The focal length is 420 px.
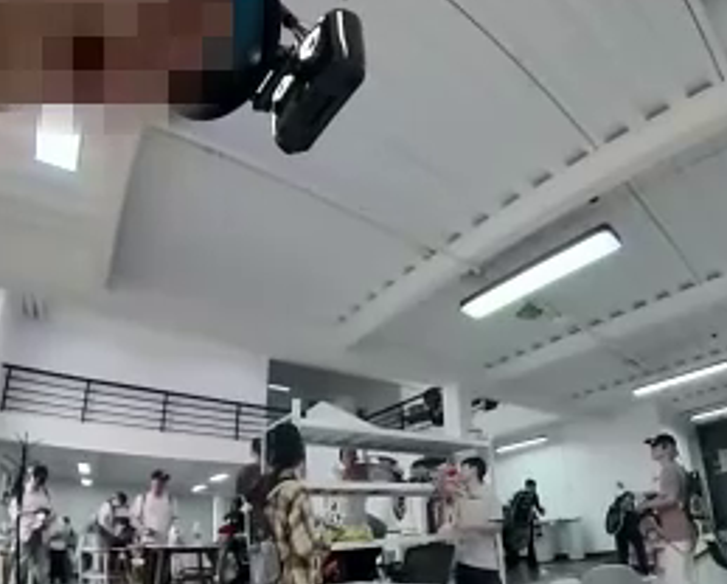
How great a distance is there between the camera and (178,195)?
2.674m

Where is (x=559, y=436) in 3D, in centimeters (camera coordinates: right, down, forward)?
(233.0, 169.7, 449.1)

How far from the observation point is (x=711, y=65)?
5.095 ft

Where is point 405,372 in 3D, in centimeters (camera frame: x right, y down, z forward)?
(42.6, 83.2, 444.5)

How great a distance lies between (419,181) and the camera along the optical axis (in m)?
2.518

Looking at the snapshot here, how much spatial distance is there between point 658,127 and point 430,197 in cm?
133.8

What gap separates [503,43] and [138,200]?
2205 millimetres

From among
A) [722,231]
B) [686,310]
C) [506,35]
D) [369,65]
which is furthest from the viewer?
[686,310]

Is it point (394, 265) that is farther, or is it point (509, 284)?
point (394, 265)

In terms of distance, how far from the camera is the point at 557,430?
4.539 m

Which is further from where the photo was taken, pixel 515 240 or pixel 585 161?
pixel 515 240

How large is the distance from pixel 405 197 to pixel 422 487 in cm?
225.7

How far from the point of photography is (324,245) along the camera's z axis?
10.132 ft

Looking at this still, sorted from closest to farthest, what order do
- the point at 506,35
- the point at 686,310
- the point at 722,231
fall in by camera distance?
the point at 506,35 < the point at 722,231 < the point at 686,310

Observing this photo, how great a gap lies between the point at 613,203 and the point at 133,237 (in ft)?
10.433

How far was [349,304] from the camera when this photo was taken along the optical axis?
3753 millimetres

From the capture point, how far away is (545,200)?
7.646 feet

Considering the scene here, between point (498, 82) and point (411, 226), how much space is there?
112.4cm

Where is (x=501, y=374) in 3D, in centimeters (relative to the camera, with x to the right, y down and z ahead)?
(150.9, 89.3, 448.3)

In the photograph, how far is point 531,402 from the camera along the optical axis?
434.9 cm

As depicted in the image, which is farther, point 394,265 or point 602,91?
point 394,265

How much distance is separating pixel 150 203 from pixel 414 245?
1.711m

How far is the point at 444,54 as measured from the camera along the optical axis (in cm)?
184.2
